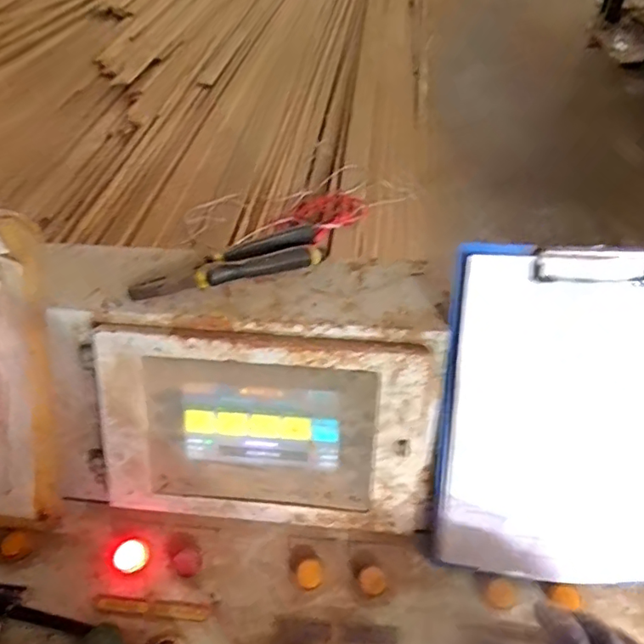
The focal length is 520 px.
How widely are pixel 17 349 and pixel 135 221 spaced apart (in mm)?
2037

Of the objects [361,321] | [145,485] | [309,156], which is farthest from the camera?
[309,156]

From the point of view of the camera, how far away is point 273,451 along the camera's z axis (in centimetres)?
52.1

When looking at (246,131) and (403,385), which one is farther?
(246,131)

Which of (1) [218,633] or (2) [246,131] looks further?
(2) [246,131]

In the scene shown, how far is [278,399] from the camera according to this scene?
0.51 metres

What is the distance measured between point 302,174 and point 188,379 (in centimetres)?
213.5

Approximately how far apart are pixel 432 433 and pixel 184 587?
0.946ft

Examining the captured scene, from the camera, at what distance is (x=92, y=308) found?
51.6 cm

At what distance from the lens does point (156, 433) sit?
1.698ft

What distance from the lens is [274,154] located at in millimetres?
2655

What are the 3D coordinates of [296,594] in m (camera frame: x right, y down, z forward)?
(-0.025, 0.267, 0.513)

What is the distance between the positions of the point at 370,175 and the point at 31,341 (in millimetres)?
1963

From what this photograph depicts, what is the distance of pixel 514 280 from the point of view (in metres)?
0.44

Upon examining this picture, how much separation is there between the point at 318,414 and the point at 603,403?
10.07 inches

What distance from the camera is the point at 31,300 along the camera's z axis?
49.9cm

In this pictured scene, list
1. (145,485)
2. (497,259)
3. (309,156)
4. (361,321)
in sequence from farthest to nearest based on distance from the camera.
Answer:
(309,156)
(145,485)
(361,321)
(497,259)

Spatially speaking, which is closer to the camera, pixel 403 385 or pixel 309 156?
pixel 403 385

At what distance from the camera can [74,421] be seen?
1.781ft

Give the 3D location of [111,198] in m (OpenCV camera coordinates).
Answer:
(-1.018, -0.598, 2.534)

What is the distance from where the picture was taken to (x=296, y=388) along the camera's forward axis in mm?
497

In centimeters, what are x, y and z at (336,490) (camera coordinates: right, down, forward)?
(1.4, 16.7, 51.7)

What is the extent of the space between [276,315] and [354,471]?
0.557ft
